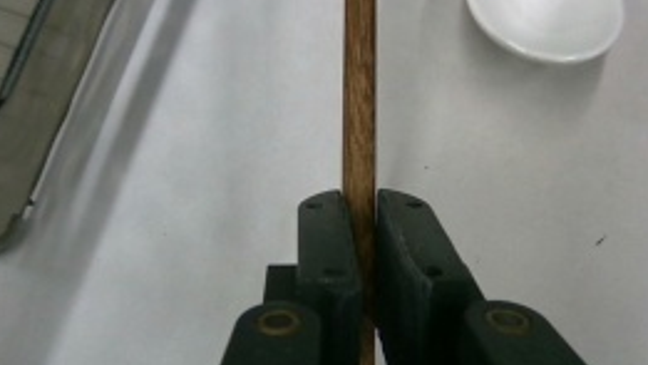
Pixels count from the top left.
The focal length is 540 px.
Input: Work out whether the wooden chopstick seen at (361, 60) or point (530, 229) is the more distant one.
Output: Probably point (530, 229).
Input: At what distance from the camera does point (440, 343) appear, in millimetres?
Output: Depth: 74 millimetres.
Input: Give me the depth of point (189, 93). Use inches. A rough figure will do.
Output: It's about 6 inches away.
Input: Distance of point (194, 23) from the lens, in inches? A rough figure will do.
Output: It's 6 inches away.
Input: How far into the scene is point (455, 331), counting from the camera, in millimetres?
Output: I'd say 73 millimetres.
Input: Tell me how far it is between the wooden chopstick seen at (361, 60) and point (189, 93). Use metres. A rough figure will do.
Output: The distance is about 0.08 metres.
